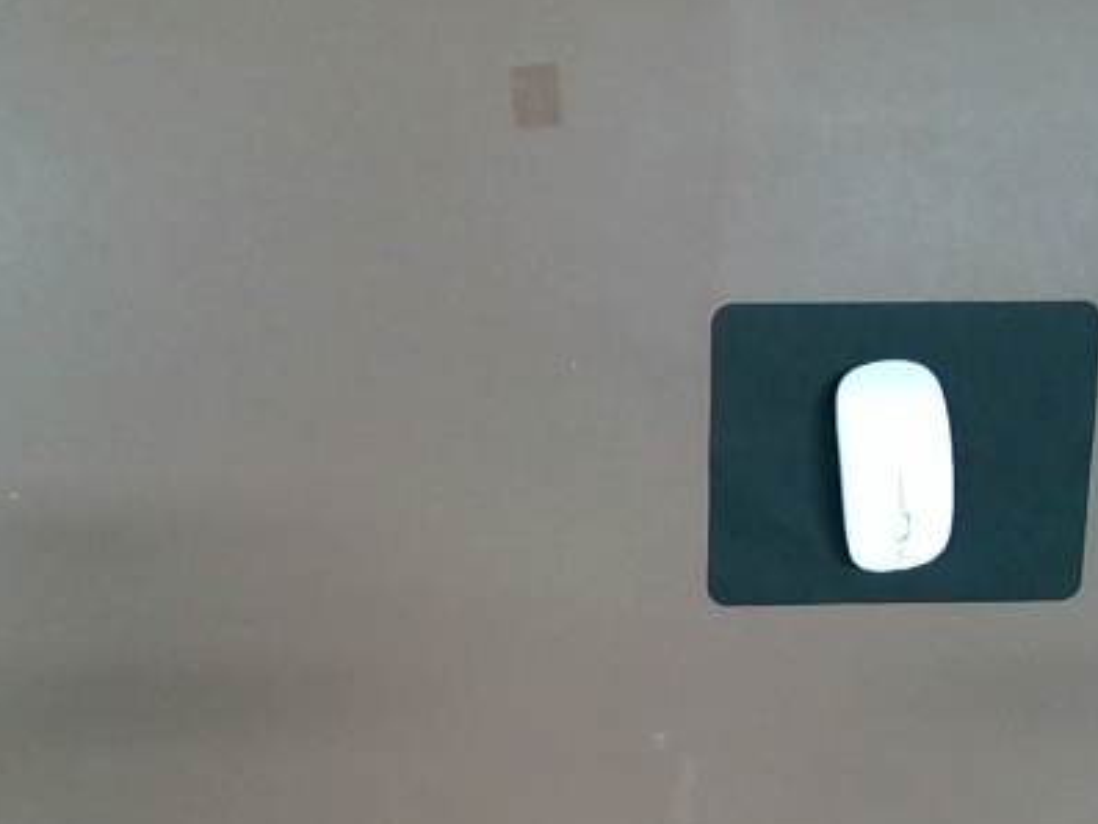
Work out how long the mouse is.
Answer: 0.110 m end to end.
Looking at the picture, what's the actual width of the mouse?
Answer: Close to 0.060 m.
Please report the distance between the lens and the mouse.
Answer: That's 0.555 m.
